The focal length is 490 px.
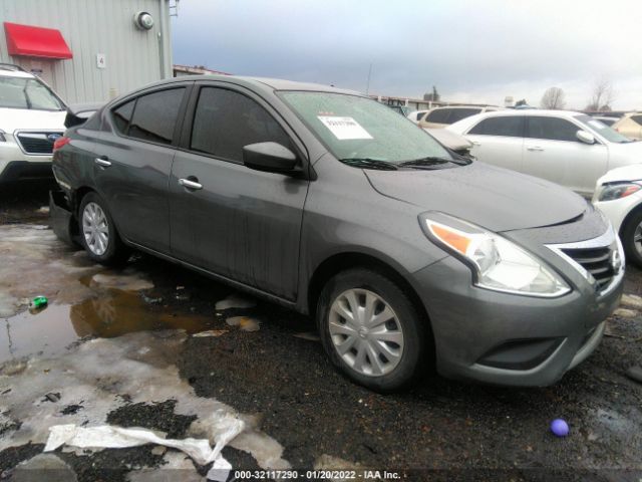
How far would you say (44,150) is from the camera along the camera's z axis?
6.71 m

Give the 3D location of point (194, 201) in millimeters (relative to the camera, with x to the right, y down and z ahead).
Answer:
(-867, -271, 3346)

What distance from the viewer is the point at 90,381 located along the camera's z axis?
8.85ft

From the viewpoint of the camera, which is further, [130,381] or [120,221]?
[120,221]

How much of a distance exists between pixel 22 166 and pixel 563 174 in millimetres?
7527

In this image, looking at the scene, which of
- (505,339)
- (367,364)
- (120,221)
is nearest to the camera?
(505,339)

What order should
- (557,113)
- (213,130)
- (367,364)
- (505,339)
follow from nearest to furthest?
(505,339)
(367,364)
(213,130)
(557,113)

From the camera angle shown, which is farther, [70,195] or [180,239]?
[70,195]

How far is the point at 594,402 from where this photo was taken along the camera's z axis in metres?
2.65

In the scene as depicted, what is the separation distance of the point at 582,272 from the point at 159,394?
2206mm

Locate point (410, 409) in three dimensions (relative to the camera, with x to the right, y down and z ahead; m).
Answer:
(0.46, 0.86, 2.52)

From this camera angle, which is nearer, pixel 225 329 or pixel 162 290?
pixel 225 329

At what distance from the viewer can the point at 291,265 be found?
2.87 meters

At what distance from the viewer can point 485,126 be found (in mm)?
8055

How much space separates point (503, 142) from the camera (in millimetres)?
7742

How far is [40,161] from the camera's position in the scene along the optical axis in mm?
6621

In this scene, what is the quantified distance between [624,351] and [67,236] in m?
4.99

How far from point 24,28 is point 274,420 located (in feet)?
50.0

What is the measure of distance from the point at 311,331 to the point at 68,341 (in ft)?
5.18

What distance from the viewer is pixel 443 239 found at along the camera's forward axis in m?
2.30

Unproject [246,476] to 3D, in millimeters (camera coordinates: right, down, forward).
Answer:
(-312, 982, 2045)

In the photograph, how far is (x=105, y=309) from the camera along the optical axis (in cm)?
365

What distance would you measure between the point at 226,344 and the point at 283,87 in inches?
68.6
